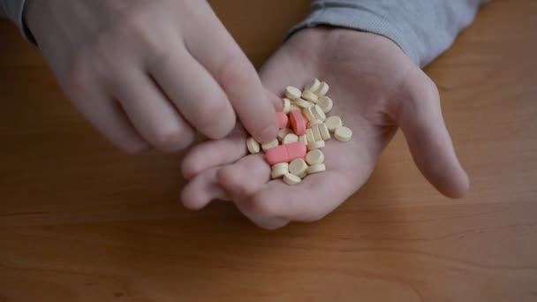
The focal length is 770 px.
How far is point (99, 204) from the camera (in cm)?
36.9
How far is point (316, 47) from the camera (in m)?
0.409
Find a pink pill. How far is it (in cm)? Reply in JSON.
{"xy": [285, 153], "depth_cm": 35.8}
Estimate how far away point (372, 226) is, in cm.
35.5
